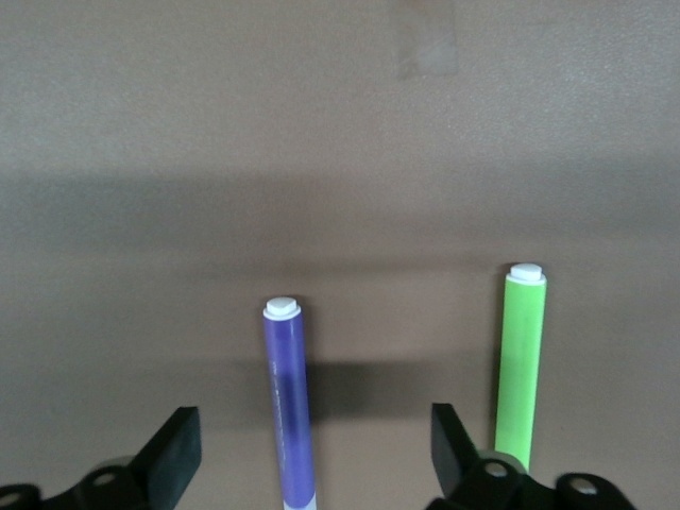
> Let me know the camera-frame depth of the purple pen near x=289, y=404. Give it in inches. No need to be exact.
About 7 in
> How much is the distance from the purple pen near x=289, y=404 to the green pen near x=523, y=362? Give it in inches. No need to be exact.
About 4 in
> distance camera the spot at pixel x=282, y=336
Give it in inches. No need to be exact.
About 7 in
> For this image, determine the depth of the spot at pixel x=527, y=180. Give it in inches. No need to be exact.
About 6 in
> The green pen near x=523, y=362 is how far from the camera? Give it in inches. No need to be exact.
About 7 in
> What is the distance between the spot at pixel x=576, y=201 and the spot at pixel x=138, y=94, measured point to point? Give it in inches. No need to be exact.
About 7 in
